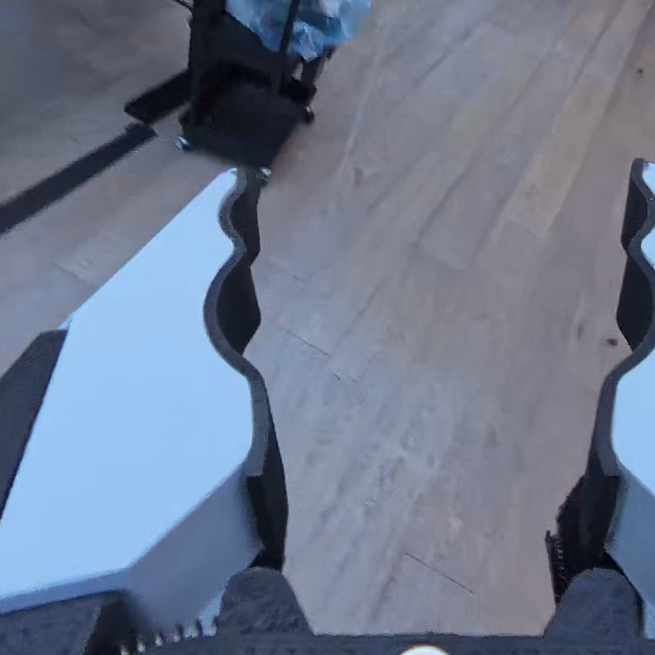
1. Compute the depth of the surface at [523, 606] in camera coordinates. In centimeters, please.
about 134.2 cm
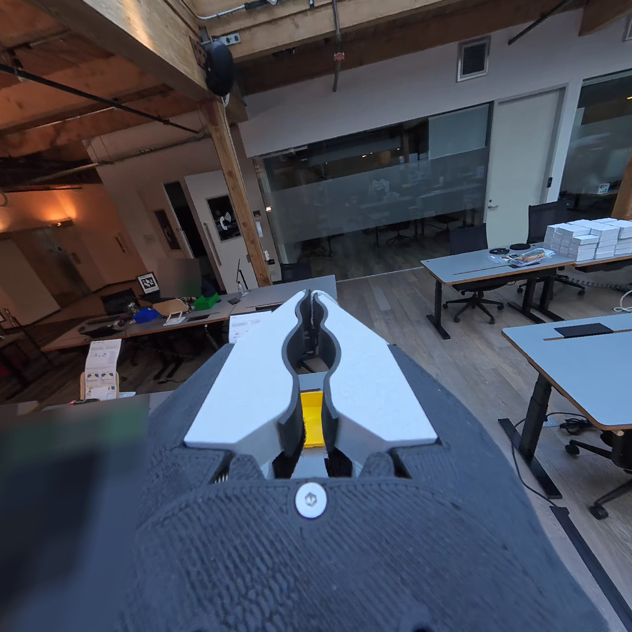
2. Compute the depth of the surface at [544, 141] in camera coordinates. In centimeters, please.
about 414.7 cm
